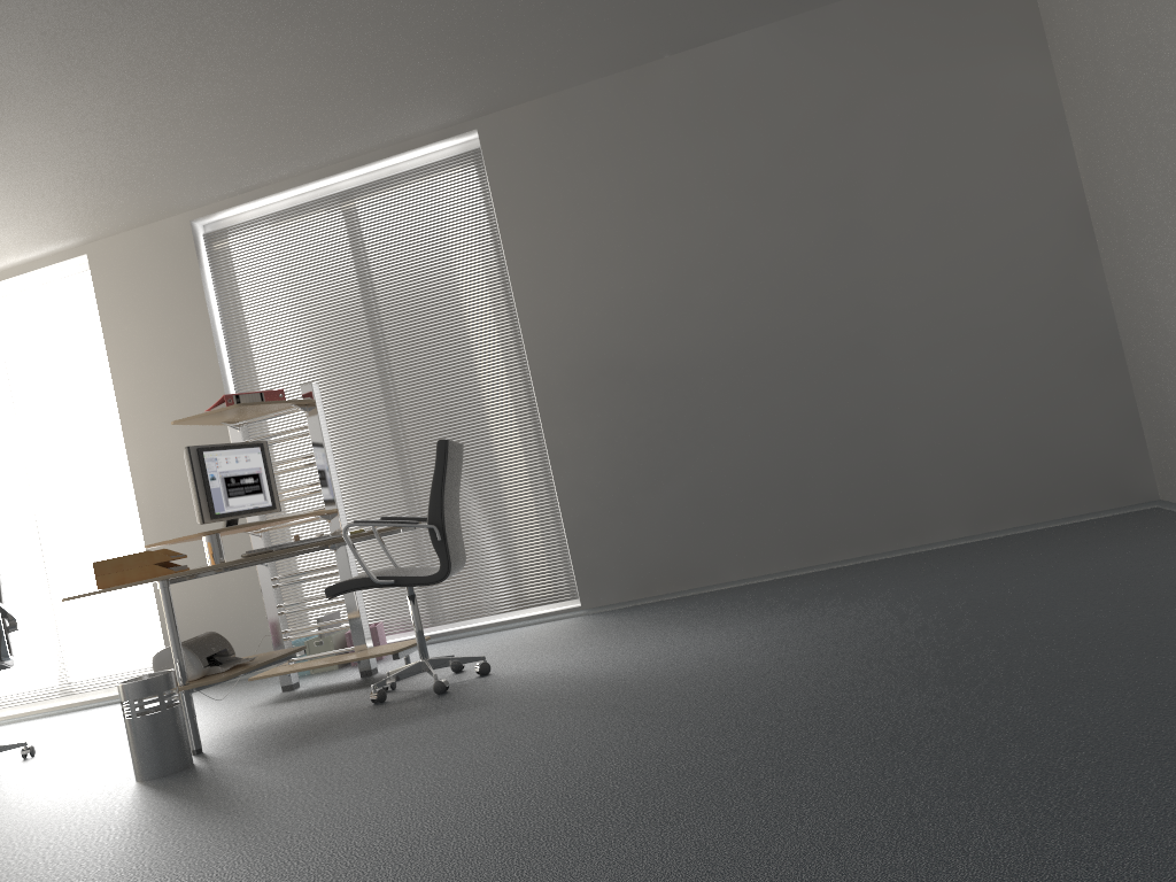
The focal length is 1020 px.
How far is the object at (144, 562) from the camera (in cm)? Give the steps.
Edge pixels: (92, 566), (187, 556)
Physical span ~ 39.8 cm
Apparent span = sqrt((187 - 92)**2 + (566 - 556)**2) = 96 px
Depth = focal length * physical span / apparent span = 1020 * 39.8 / 96 = 422.9 cm
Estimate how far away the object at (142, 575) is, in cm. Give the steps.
Edge pixels: (94, 572), (190, 569)
Physical span ~ 40.5 cm
Apparent span = sqrt((190 - 94)**2 + (572 - 569)**2) = 96 px
Depth = focal length * physical span / apparent span = 1020 * 40.5 / 96 = 430.3 cm
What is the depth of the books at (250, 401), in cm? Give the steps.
Edge pixels: (208, 408), (286, 397)
Physical span ~ 40.3 cm
Apparent span = sqrt((286 - 208)**2 + (408 - 397)**2) = 79 px
Depth = focal length * physical span / apparent span = 1020 * 40.3 / 79 = 520.3 cm
